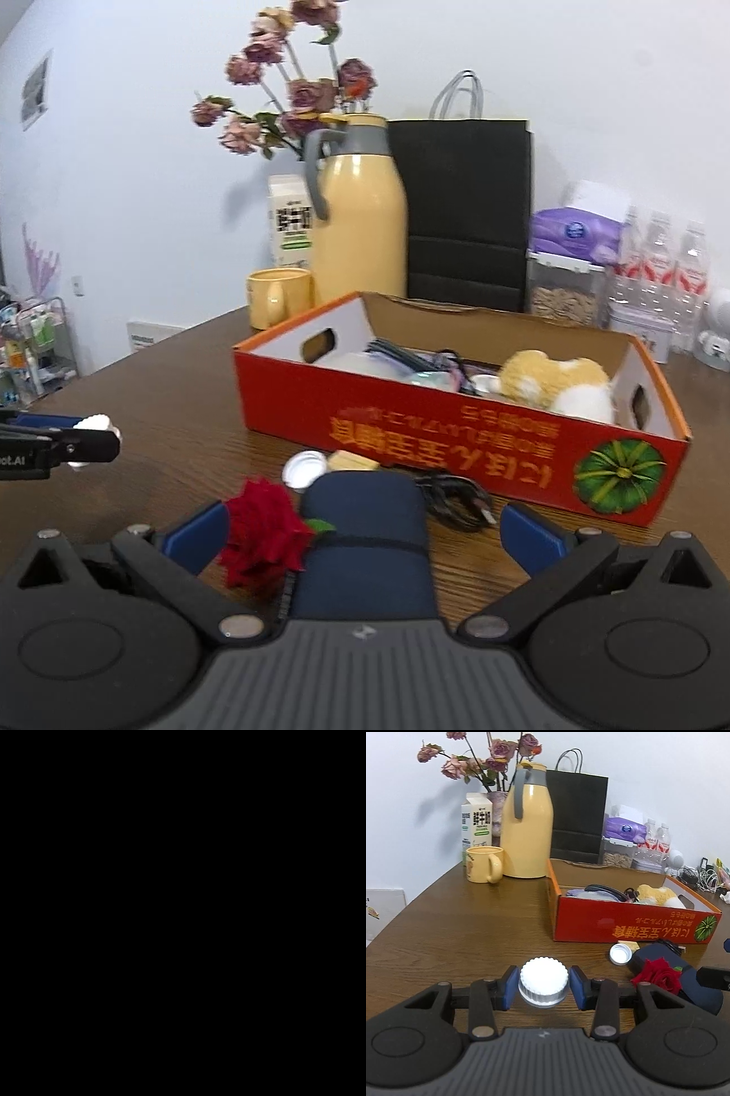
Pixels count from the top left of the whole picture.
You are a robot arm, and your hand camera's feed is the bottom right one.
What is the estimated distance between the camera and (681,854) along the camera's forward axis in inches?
27.88

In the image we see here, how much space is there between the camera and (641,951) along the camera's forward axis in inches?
10.16

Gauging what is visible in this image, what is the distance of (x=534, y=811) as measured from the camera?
1.532 feet

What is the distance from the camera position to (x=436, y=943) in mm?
268

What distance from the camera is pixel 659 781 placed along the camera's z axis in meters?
0.626

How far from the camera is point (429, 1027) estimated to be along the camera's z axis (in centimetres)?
5.4

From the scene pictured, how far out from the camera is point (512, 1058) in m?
0.046

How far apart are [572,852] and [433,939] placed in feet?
1.680

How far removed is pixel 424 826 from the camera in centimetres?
68.5

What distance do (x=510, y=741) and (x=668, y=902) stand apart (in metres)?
0.571

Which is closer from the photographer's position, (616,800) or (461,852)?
(616,800)

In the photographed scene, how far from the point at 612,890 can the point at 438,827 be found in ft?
2.322

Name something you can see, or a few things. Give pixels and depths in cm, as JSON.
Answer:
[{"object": "brown desk", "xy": [462, 933], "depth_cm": 29.7}, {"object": "white ribbed cap", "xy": [544, 981], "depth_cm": 13.9}]

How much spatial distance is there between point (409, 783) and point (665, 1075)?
100.1 cm

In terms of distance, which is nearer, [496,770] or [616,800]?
[496,770]

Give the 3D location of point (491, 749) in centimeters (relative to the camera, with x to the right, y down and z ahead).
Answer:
(-14.9, -44.3, 41.6)

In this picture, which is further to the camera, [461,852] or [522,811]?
[461,852]

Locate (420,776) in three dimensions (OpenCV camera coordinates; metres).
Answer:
(-0.507, -0.557, 0.587)
